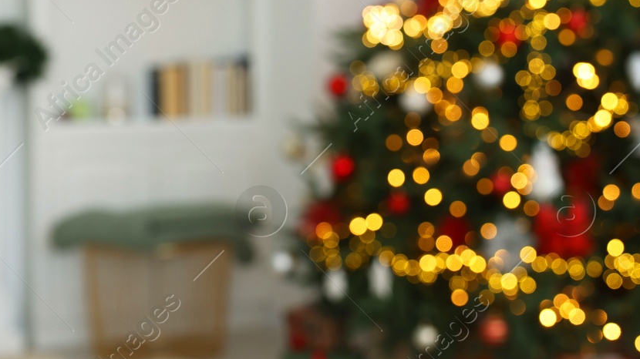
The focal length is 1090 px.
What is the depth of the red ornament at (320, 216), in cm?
323.6
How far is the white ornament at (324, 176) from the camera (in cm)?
327.1
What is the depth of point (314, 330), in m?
3.309
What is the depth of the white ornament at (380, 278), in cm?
301.0
